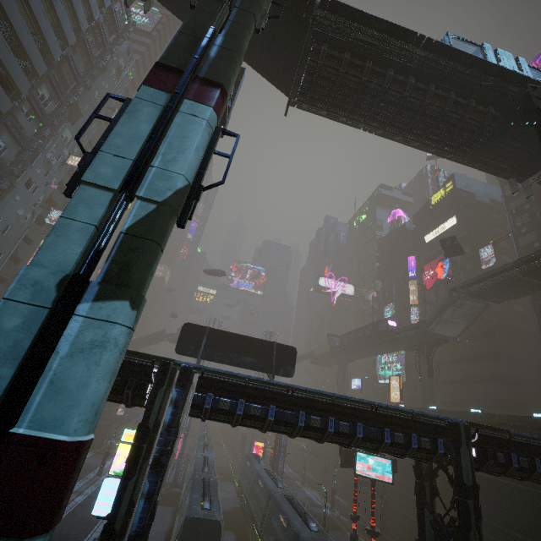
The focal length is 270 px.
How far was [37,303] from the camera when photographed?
462cm

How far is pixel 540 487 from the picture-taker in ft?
63.9

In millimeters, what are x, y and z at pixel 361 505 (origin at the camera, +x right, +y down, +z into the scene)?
(12776, 32980, 38031)

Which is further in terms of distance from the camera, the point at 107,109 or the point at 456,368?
the point at 107,109

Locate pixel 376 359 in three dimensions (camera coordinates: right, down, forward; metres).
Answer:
(23.96, 20.14, 61.09)

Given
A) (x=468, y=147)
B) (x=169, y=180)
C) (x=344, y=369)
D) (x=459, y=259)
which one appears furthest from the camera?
(x=344, y=369)

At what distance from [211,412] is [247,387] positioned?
1.75 meters

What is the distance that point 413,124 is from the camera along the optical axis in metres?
16.7

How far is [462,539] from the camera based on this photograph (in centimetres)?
1117

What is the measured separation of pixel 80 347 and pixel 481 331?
1962 inches

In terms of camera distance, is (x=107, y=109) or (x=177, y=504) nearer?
(x=177, y=504)

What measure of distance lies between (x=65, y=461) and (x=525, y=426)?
1220 inches

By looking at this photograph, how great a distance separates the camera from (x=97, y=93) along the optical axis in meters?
41.1

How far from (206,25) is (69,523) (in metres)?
33.9

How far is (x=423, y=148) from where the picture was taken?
65.8 feet

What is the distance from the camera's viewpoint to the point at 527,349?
37500 millimetres

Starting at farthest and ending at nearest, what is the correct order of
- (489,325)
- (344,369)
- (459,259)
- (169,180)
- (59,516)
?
(344,369) → (459,259) → (489,325) → (169,180) → (59,516)

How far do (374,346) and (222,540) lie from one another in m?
33.0

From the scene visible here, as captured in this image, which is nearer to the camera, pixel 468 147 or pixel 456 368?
pixel 468 147

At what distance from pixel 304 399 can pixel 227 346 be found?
7.23 meters

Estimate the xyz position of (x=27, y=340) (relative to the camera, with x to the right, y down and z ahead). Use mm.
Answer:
(-3938, 1130, 4383)

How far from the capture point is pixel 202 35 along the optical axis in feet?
28.3

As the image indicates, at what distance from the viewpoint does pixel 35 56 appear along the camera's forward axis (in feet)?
86.1
